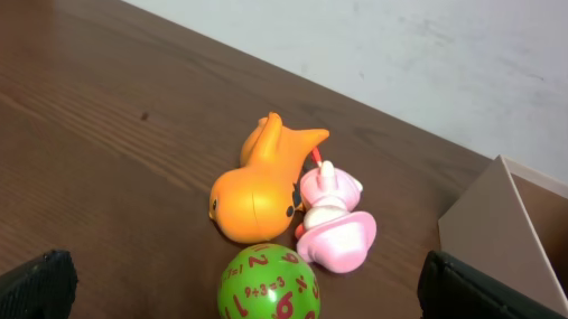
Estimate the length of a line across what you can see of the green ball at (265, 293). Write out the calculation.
Real size ≈ 6.2 cm
Edge pixels: (219, 293), (318, 293)
Size in the image = 318 − 219 = 99 px
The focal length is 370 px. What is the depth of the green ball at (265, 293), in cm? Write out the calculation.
Distance from the camera = focal length × real size / size in the image = 370 × 6.2 / 99 = 23.2 cm
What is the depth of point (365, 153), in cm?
48.6
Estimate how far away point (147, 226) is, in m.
0.295
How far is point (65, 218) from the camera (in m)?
0.279
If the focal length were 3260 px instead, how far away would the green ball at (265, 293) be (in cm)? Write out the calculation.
Distance from the camera = focal length × real size / size in the image = 3260 × 6.2 / 99 = 204.2 cm
